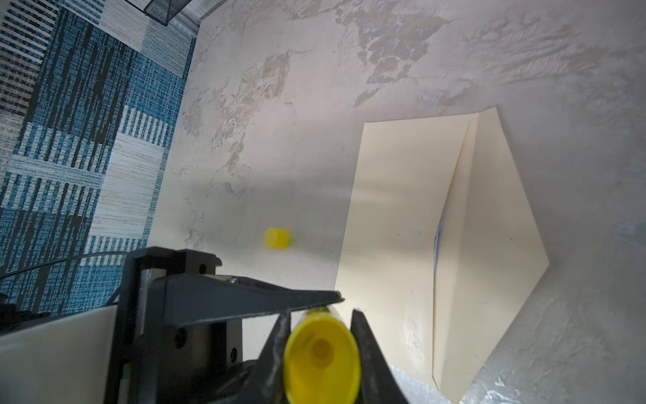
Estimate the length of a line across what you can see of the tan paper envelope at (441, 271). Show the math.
Real size ≈ 21.9 cm
Endpoints: (422, 381), (470, 114)
Size in the image = √((470 - 422)² + (381 - 114)²) = 271 px
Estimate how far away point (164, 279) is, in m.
0.10
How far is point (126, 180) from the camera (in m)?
0.61
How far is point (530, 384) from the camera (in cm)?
15.3
